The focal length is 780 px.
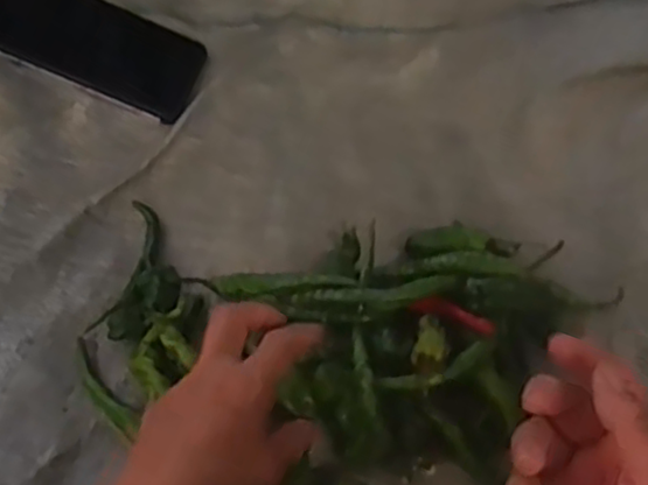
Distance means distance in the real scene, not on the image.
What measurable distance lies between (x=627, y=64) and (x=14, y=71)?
1.417 ft

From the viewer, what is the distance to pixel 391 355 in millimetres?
457

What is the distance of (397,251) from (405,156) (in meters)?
0.083

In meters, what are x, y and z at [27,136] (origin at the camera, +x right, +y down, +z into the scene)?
(-0.219, -0.078, 0.569)

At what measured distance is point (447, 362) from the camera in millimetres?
451

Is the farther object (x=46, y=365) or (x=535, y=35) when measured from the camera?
(x=535, y=35)

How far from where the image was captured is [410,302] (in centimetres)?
47.5

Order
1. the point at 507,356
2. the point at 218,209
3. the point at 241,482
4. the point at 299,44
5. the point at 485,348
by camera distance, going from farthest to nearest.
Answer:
the point at 299,44, the point at 218,209, the point at 507,356, the point at 485,348, the point at 241,482

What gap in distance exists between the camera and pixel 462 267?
48.2cm

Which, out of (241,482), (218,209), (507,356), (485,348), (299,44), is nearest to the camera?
(241,482)

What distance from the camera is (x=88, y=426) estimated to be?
18.19 inches

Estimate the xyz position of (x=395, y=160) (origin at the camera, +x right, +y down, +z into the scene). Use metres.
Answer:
(0.053, -0.062, 0.589)

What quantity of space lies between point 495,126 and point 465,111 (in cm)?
2.9

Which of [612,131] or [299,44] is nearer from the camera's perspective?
[612,131]

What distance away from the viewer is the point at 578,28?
55.7 centimetres

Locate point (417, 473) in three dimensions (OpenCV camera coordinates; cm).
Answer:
(5.3, 13.2, 44.5)

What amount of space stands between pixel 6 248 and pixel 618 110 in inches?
16.49

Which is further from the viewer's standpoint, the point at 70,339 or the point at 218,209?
the point at 218,209

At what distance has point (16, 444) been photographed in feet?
1.424

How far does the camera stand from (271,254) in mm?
532

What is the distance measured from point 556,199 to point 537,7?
0.494 feet

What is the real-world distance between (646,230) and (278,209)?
0.239 meters

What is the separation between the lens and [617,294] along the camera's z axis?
48.6 cm
